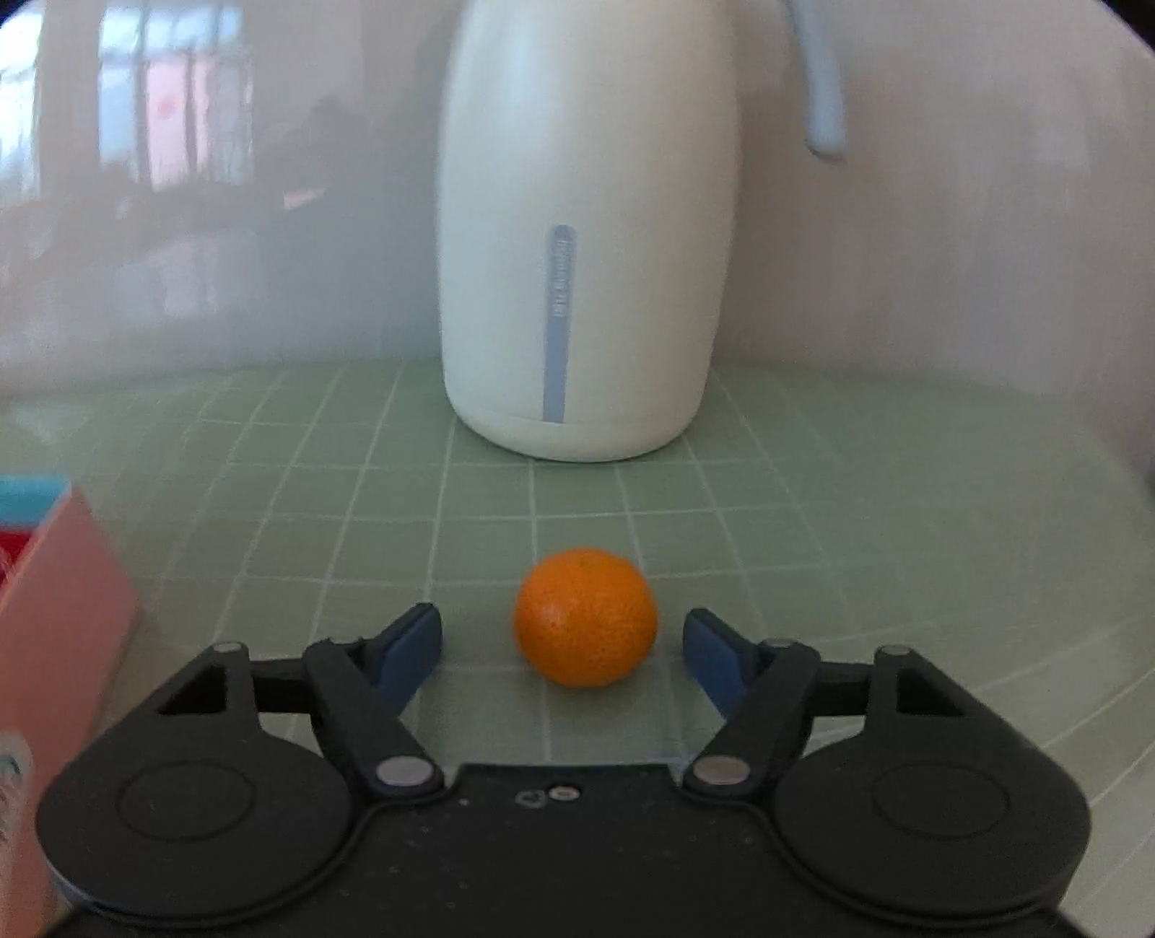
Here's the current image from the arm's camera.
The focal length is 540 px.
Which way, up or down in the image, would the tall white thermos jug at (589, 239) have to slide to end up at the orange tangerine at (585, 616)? Down
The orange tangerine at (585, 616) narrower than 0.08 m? Yep
